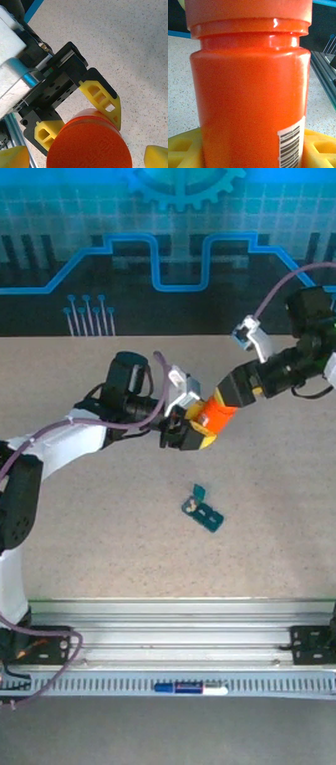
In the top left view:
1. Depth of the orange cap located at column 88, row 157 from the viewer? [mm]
85
